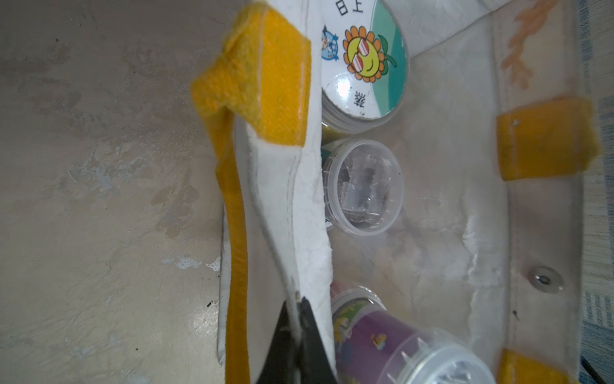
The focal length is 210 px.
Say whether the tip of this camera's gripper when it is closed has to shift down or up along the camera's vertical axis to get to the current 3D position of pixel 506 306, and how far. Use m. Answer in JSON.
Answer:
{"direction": "down", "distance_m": 0.026}

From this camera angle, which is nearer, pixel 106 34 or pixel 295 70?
pixel 295 70

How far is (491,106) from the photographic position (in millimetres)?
136

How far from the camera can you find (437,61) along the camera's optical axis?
15.5 cm

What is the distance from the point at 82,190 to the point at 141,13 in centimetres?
19.0

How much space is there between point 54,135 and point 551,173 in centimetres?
39.0

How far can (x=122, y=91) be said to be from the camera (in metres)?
0.229

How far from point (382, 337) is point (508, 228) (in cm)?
10.7

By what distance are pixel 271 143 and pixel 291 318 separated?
56 millimetres

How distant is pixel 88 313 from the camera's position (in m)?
0.214

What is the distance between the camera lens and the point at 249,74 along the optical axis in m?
0.065

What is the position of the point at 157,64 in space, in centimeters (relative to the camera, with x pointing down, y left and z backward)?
(-13.0, 15.8, -24.2)

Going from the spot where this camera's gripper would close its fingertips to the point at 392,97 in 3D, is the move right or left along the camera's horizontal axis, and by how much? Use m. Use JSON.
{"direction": "right", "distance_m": 0.064}

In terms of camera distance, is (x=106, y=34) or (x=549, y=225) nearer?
(x=549, y=225)

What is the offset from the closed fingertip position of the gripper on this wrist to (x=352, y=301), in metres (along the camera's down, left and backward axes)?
(0.030, -0.040, -0.065)

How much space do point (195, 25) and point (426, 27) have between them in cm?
25.1

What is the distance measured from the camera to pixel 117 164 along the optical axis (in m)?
0.226

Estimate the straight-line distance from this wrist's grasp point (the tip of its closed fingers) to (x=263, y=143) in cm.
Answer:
7.0

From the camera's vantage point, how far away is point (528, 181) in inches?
5.01

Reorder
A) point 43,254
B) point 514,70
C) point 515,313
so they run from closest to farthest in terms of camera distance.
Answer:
point 514,70
point 515,313
point 43,254

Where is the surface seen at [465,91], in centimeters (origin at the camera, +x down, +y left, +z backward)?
(-6.1, -11.5, -14.7)

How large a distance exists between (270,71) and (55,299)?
11.65 inches

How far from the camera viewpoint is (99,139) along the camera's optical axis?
221mm

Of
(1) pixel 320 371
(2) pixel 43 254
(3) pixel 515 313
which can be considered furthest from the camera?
(2) pixel 43 254

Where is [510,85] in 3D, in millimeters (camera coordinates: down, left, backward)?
(-53, -120, -121)

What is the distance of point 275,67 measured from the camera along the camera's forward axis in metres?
0.069
